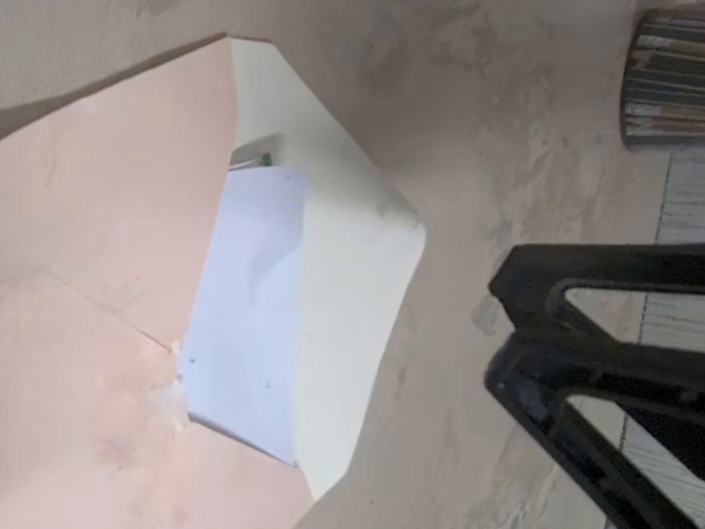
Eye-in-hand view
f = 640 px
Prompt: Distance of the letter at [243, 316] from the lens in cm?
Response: 19.8

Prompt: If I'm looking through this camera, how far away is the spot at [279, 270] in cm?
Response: 21.0

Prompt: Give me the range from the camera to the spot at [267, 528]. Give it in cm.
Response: 22.6

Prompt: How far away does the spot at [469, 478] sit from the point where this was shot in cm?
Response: 37.7

